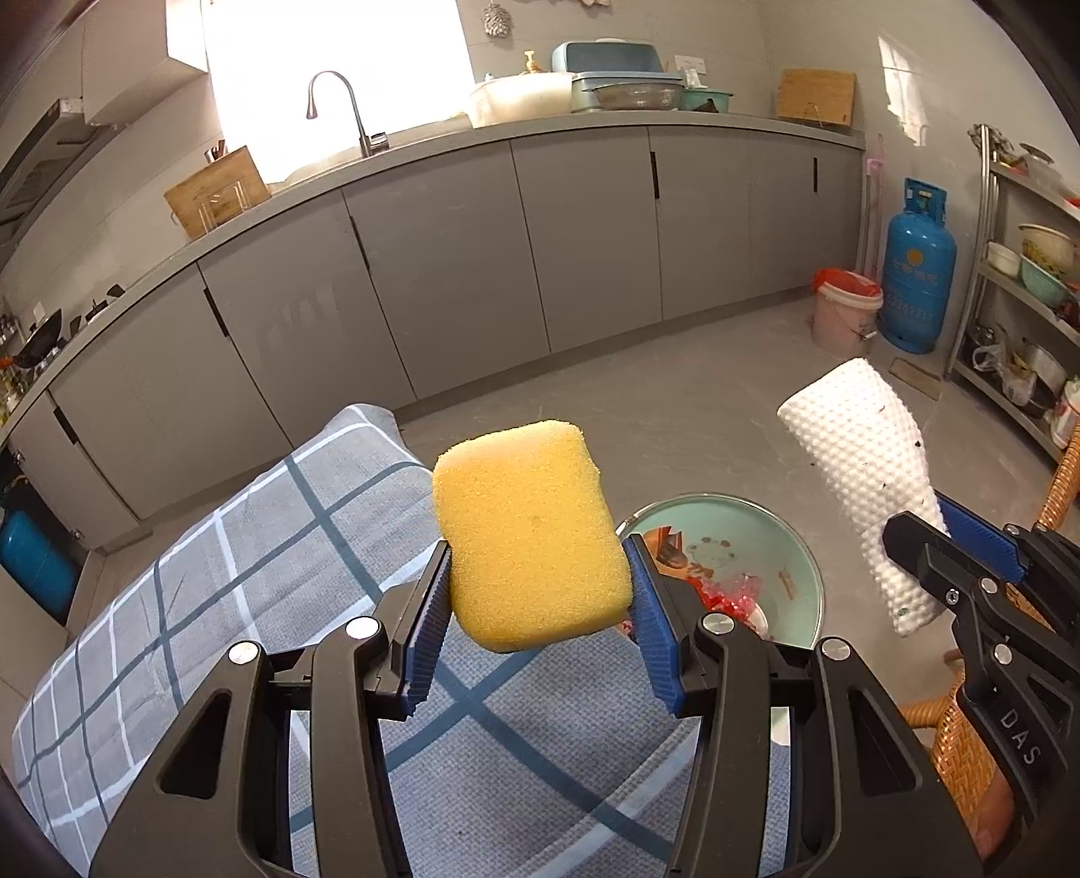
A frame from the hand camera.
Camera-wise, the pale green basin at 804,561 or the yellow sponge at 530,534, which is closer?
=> the yellow sponge
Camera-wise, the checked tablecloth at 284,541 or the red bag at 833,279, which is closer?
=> the checked tablecloth
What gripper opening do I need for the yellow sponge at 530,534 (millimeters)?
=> Looks like 45 mm.
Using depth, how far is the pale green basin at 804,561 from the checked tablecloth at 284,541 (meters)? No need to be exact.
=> The distance is about 0.47 m.
